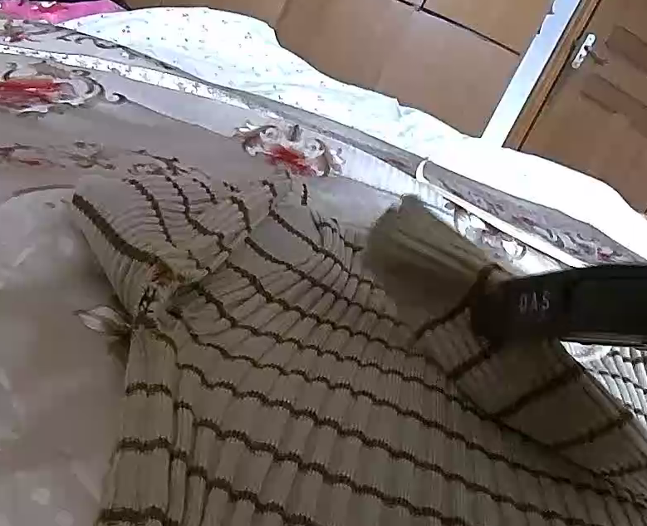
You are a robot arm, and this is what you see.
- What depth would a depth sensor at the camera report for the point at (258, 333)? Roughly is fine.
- 0.28m
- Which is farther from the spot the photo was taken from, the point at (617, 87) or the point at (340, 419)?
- The point at (617, 87)
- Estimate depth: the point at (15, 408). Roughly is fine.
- 0.19m
